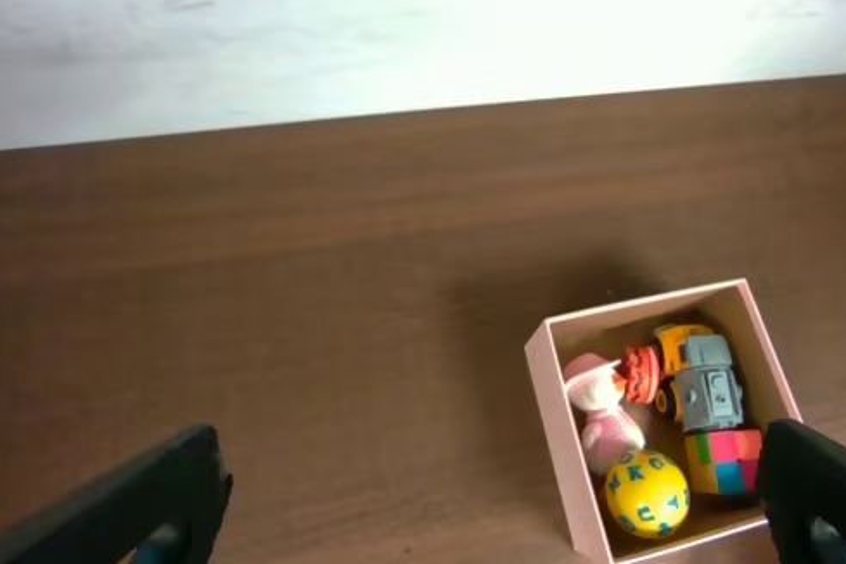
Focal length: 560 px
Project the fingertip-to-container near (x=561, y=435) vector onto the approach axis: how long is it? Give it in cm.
around 28.1 centimetres
